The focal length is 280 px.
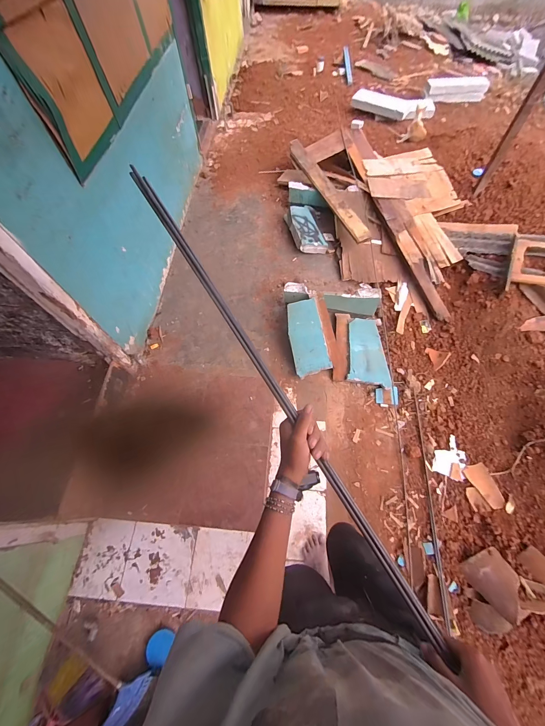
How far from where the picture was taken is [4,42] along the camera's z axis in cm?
88.1

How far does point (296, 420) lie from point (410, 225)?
2200 mm

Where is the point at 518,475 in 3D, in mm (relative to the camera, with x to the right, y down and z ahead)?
(1228, 563, 1410)

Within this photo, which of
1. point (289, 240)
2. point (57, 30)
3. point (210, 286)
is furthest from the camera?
point (289, 240)

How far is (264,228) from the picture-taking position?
231.6cm

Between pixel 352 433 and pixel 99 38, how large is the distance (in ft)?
8.199

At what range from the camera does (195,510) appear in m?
1.330

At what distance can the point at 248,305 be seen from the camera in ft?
6.249

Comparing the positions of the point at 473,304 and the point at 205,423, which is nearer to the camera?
the point at 205,423

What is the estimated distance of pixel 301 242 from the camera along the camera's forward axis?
208.6 cm

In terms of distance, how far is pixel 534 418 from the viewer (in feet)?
4.902

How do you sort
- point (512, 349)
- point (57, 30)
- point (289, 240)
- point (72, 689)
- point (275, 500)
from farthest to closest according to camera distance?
point (289, 240) > point (512, 349) > point (57, 30) > point (72, 689) > point (275, 500)

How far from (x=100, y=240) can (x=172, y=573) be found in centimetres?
155.0

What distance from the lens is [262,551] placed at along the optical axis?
41.3cm

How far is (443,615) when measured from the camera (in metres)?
1.200

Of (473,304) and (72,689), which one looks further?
(473,304)

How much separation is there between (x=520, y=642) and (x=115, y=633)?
164.2 cm

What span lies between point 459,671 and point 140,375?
1664 millimetres

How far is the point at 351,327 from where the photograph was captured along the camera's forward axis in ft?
5.983

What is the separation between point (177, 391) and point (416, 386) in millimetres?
1429

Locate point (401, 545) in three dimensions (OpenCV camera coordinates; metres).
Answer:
(0.601, 0.849, 1.313)

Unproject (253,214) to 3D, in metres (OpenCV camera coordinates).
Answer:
(-0.156, -1.240, 2.358)

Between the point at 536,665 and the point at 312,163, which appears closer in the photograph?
the point at 536,665
